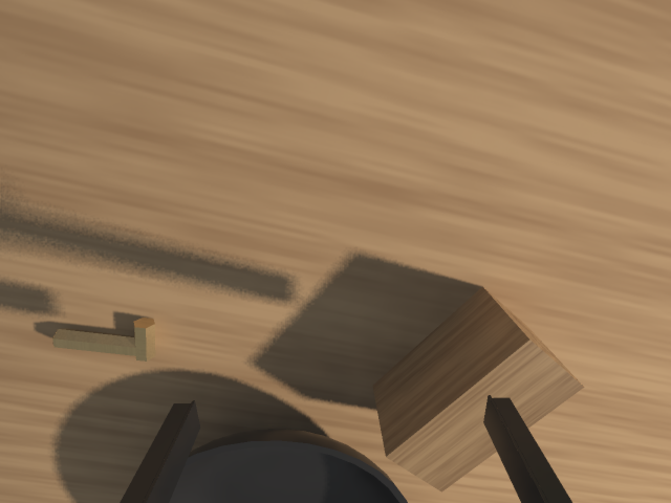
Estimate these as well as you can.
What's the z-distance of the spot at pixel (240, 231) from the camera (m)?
0.129 m
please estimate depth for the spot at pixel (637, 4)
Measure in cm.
10.8 cm
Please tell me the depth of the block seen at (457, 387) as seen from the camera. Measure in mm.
120 mm
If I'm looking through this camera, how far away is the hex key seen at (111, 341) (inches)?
5.4 in
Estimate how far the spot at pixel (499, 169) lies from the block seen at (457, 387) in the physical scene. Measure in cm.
7.4 cm
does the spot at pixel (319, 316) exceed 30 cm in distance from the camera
no
